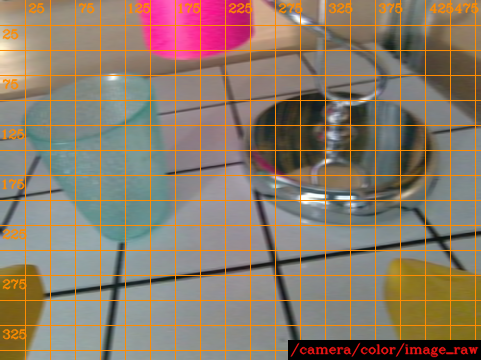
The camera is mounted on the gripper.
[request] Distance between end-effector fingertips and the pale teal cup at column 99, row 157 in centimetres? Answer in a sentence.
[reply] The pale teal cup at column 99, row 157 lies roughly 11.3 centimetres from the fingertips.
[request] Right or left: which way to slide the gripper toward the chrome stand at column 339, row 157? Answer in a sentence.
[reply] To line up with the chrome stand at column 339, row 157, the gripper must shift right.
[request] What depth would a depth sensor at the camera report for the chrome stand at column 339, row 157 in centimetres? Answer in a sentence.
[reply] Along the camera's viewing axis, the chrome stand at column 339, row 157 is 26.5 centimetres out.
